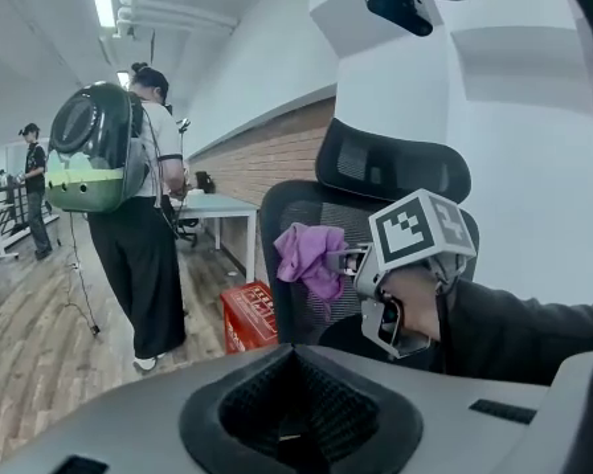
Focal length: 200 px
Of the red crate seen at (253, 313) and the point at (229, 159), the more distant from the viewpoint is the point at (229, 159).
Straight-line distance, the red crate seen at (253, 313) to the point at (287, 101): 1.1 meters.
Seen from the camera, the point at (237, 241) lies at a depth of 2.0 meters.
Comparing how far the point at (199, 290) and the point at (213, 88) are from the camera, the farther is the point at (213, 88).
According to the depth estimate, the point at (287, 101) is 1.0 meters from the camera.
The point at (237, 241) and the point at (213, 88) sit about 2.1 meters from each other.
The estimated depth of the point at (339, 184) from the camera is 0.4 meters.
